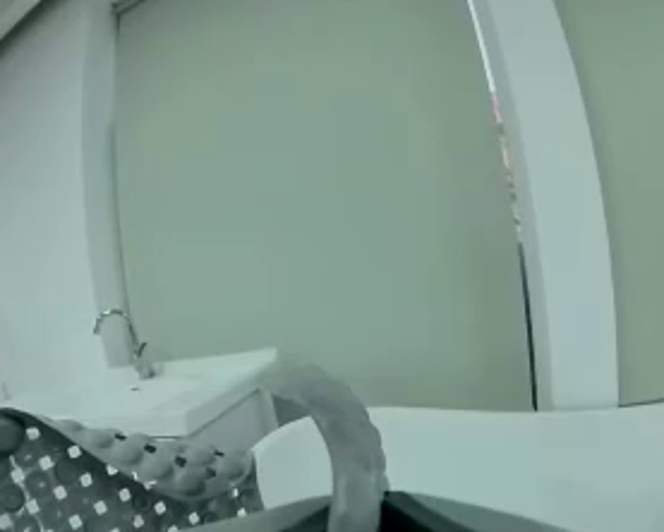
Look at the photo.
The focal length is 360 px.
Operator: From the surface at (x=173, y=159), how far is the surface at (x=267, y=286)? Tell me briefly.
Robot: Around 665 mm, point to point.
Operator: Please tell me the depth of the surface at (x=173, y=159) as seen from the camera. Tell me briefly.
Robot: Estimated at 1433 mm.
Operator: Of the surface at (x=583, y=89) and the surface at (x=267, y=109), which sits deeper in the scene? Tell me briefly.
Robot: It's the surface at (x=267, y=109).
Operator: Now find how far the surface at (x=267, y=109) is from the surface at (x=485, y=61). Tell me briefly.
Robot: Roughly 786 mm.
Operator: Which one is more distant from the lens: the surface at (x=617, y=209) or the surface at (x=267, y=286)? Tell me briefly.
Robot: The surface at (x=267, y=286) is farther.
Operator: Can you tell if the surface at (x=485, y=61) is more than 3000 mm away from the camera? Reply YES or NO.
Robot: NO
Operator: For the log: distance between the surface at (x=648, y=53) and the surface at (x=583, y=89)? Tell me briefly.
Robot: Approximately 326 mm.
